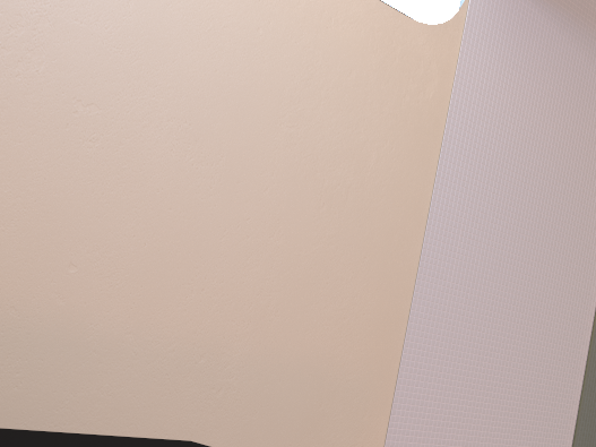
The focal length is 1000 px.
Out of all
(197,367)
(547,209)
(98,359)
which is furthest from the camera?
(547,209)

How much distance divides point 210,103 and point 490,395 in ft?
4.74

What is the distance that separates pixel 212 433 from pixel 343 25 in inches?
43.1

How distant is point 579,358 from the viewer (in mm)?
3573

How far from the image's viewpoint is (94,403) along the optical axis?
210cm

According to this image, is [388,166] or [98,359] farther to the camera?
[388,166]

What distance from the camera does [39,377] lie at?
2.00 m

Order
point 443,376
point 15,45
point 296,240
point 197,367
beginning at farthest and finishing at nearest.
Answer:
point 443,376, point 296,240, point 197,367, point 15,45

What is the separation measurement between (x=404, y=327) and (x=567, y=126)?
1050 mm

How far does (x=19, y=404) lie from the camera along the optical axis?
1974mm

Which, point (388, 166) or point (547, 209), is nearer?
point (388, 166)

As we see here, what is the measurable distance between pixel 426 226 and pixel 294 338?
599 millimetres

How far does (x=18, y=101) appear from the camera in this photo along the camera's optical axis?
6.41ft

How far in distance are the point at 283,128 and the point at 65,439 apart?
111cm

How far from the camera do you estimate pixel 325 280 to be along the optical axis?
2600 mm

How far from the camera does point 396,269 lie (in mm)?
2810

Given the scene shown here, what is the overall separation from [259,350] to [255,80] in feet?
2.13

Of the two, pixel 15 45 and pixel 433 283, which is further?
pixel 433 283

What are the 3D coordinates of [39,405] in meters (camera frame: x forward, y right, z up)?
(2.01, -0.53, -0.37)

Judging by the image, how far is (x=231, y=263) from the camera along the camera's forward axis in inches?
93.0

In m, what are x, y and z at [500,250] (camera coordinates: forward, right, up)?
(3.17, 0.64, -0.09)

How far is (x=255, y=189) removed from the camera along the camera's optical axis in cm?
241

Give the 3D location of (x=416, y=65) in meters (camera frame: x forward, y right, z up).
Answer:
(2.85, 0.33, 0.44)
